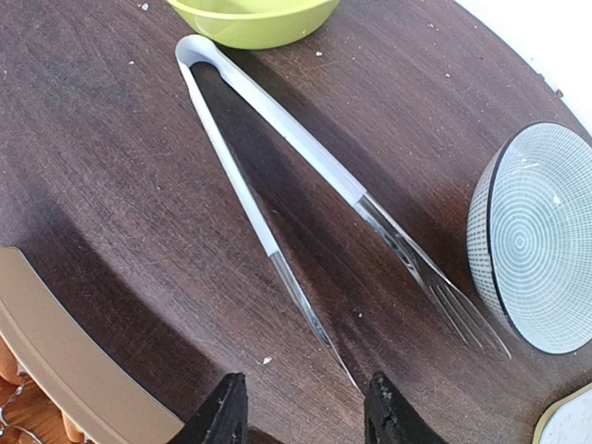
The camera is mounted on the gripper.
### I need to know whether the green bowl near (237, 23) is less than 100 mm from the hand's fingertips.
nope

